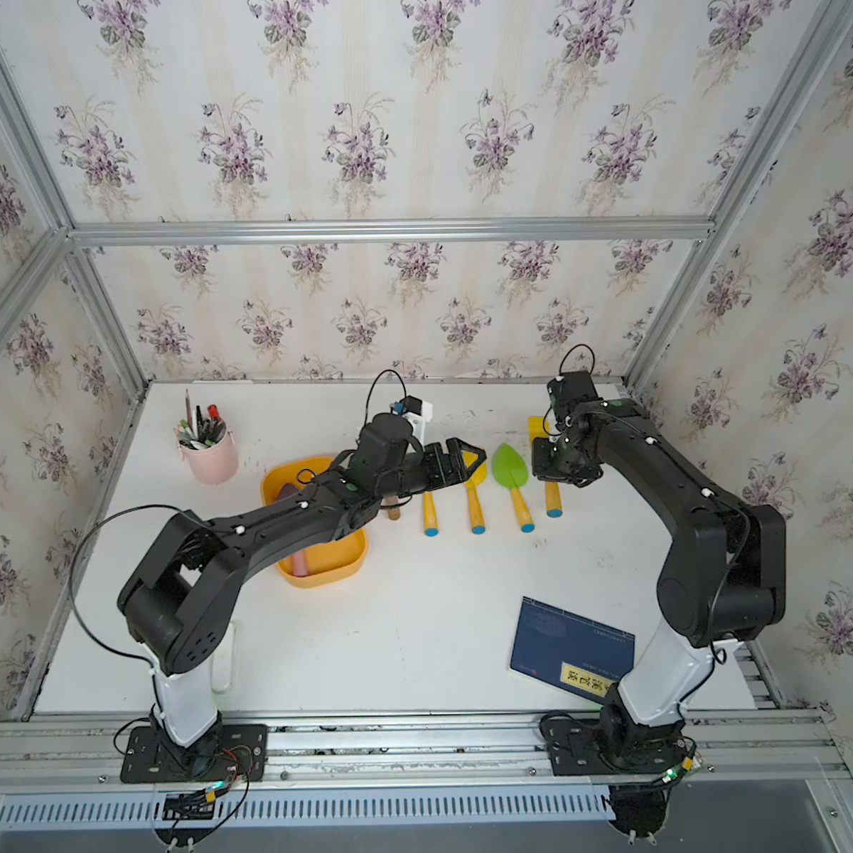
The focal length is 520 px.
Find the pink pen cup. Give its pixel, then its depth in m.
(205, 443), 0.956 m
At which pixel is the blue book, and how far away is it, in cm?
(582, 655), 83.6 cm
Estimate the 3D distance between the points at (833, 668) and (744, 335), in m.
0.554
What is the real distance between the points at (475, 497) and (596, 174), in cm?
62.5
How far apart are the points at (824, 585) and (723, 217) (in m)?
0.640
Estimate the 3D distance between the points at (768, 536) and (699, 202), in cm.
74.0
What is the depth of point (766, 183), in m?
0.879
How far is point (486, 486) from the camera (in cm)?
104.6
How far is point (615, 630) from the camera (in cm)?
86.0
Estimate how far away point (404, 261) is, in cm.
105.3
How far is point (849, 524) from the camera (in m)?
0.760
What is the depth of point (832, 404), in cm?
78.7
